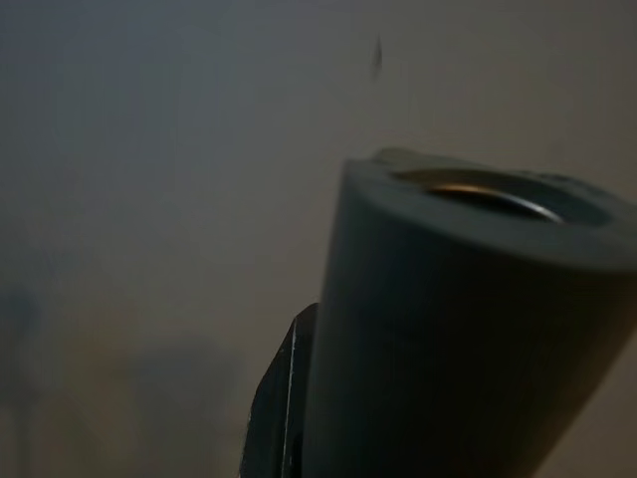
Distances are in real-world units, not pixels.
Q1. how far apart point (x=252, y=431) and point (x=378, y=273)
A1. 4.7 cm

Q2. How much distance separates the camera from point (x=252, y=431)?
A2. 7.0 cm

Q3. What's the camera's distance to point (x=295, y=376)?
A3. 6.7 cm

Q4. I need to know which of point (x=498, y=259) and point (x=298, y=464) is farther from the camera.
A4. point (x=498, y=259)

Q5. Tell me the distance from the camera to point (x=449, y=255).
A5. 10.3 cm

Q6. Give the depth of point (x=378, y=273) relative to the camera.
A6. 9.9 cm

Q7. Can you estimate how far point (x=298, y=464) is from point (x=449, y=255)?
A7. 6.1 cm

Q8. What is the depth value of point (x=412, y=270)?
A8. 9.6 cm

